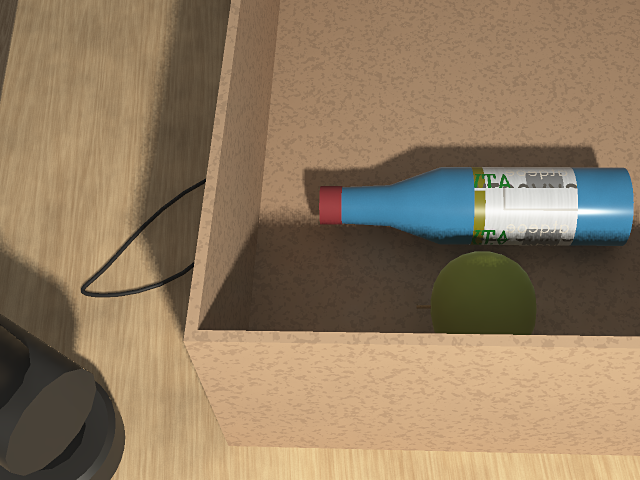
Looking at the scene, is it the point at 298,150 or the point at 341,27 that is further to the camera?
the point at 341,27

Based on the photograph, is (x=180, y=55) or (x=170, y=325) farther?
(x=180, y=55)

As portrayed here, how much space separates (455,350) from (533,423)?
4.76 inches

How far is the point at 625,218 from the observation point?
0.624 meters

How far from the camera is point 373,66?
78.3cm

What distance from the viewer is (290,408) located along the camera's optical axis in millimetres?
534

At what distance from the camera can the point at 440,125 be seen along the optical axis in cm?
74.2

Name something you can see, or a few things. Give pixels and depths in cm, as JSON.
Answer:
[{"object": "bottle", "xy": [495, 206], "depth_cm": 62.8}]

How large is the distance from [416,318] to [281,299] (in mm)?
104

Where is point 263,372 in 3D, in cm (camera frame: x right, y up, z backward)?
(-3.2, -7.6, -48.8)

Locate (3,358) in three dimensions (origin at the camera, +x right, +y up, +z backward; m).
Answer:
(-0.170, -0.064, -0.458)

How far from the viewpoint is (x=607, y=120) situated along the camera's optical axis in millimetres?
735

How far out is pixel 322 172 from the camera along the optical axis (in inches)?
28.40

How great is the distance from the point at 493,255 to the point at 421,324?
8.6 cm

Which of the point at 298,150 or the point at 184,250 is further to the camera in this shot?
the point at 298,150

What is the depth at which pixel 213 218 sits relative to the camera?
1.652 feet

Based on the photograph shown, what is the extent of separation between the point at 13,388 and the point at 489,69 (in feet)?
1.647

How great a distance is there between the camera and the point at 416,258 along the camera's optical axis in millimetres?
671
